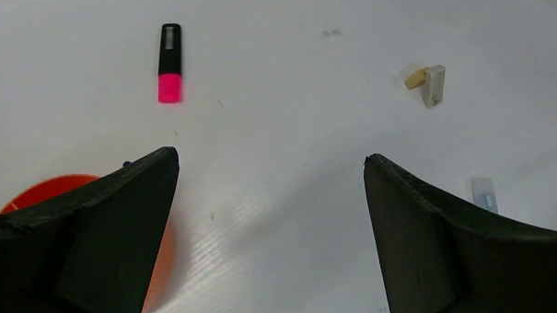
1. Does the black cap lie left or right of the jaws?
The black cap? left.
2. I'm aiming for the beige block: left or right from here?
Pretty sure it's right.
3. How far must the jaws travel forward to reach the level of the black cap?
Something like 24.8 cm.
